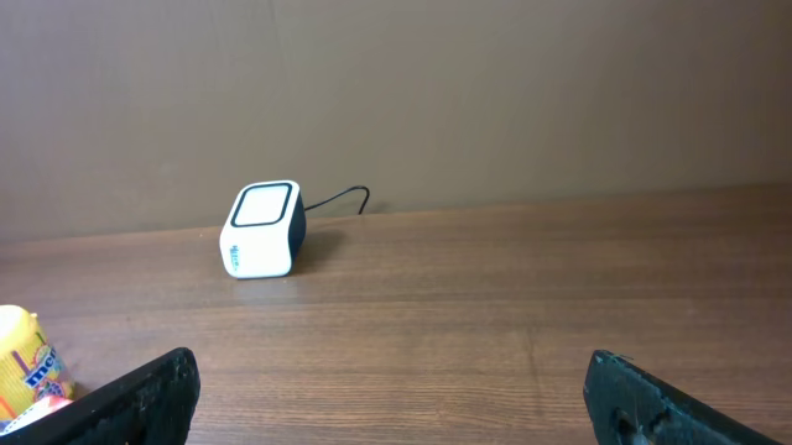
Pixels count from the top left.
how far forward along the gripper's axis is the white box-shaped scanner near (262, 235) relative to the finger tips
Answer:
36.3 centimeters
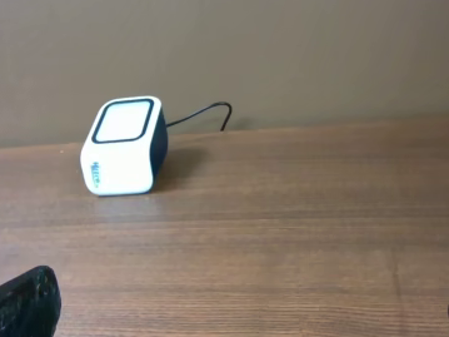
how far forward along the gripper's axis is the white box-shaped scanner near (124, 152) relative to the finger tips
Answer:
36.3 centimeters
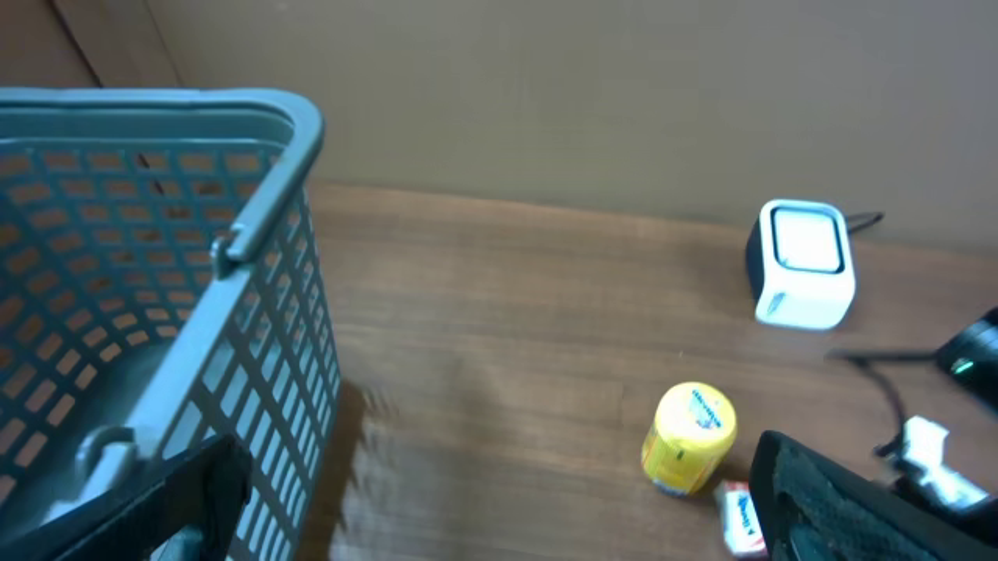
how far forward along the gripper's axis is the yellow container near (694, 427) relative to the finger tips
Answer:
21.1 centimeters
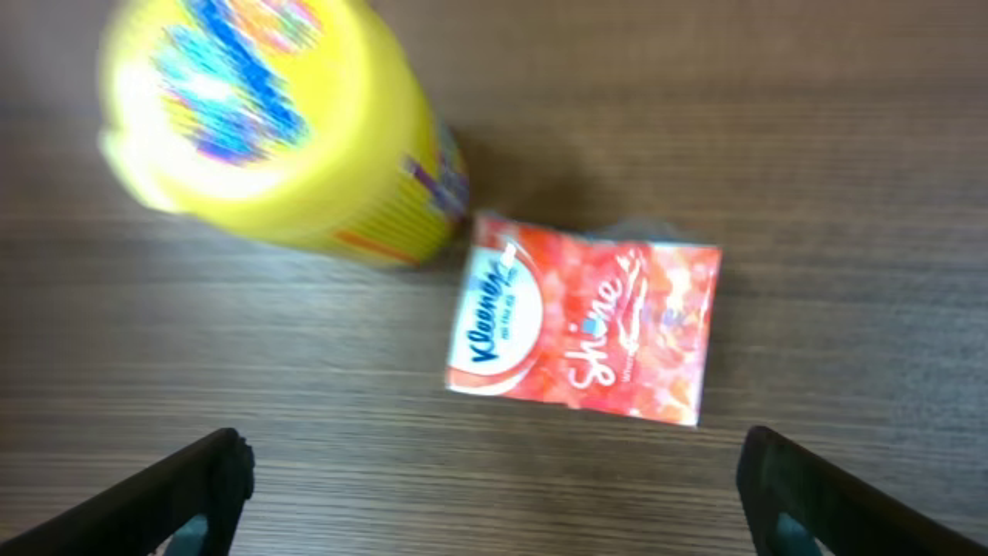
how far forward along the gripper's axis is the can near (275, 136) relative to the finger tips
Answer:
2.1 centimeters
